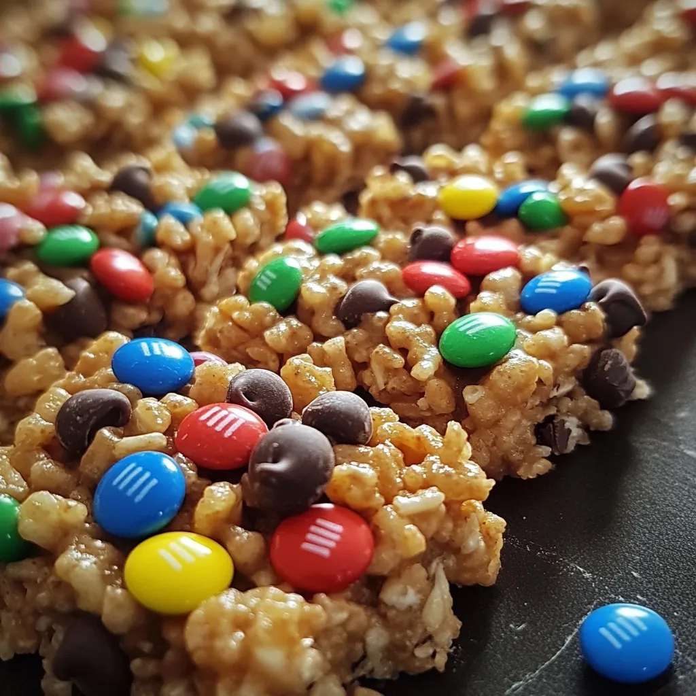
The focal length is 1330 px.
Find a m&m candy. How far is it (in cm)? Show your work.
Location: (177, 572)
Endpoints: (124, 579), (233, 565)
Apparent size = sqrt((233 - 124)^2 + (579 - 565)^2) = 110 px
True size ≈ 1.4 cm
Depth = focal length * true size / apparent size = 1330 * 1.4 / 110 = 16.9 cm
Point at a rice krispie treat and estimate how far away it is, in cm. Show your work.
Location: (441, 330)
Endpoints: (239, 285), (643, 383)
Apparent size = sqrt((643 - 239)^2 + (383 - 285)^2) = 416 px
True size ≈ 6.4 cm
Depth = focal length * true size / apparent size = 1330 * 6.4 / 416 = 20.5 cm
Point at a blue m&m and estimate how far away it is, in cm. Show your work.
Location: (139, 495)
Endpoints: (98, 525), (178, 465)
Apparent size = sqrt((178 - 98)^2 + (525 - 465)^2) = 100 px
True size ≈ 1.3 cm
Depth = focal length * true size / apparent size = 1330 * 1.3 / 100 = 17.3 cm
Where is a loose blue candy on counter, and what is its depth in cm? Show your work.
Location: (627, 643)
Endpoints: (580, 631), (673, 654)
Apparent size = sqrt((673 - 580)^2 + (654 - 631)^2) = 96 px
True size ≈ 1.2 cm
Depth = focal length * true size / apparent size = 1330 * 1.2 / 96 = 16.6 cm
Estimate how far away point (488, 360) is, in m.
0.19
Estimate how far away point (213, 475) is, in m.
0.18
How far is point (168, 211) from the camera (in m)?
0.23
